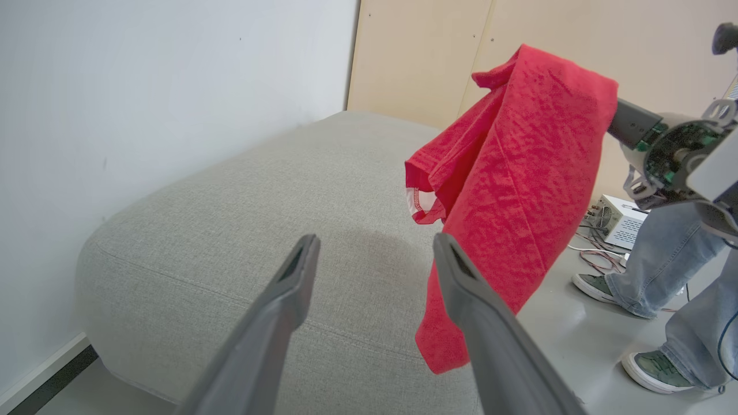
- Q: distance between the small white box located at (619, 212) and the spot at (360, 101)? (Unit: centimeters) No need to be exact. Tell me briefly.
- approx 129 cm
- For the spot at (134, 109) and the small white box located at (619, 212), whose distance to the camera is larger? Tell me briefly.
- That would be the small white box located at (619, 212).
- Which one is deeper in the image, the spot at (175, 347) or the spot at (594, 260)? Tell me briefly.
- Farther: the spot at (594, 260)
- Distance, the spot at (594, 260) to the spot at (134, 109)? (Unit: centimeters) No need to be exact. Tell me briefly.
- They're about 153 cm apart.
- Please report the distance between the lens and the spot at (615, 59). (Unit: centimeters) No need to be exact. Tell me briefly.
- Close to 107 cm.
- The spot at (583, 49) or the spot at (196, 348): which one is farther away from the camera? Tell me briefly.
- The spot at (583, 49), I'd say.
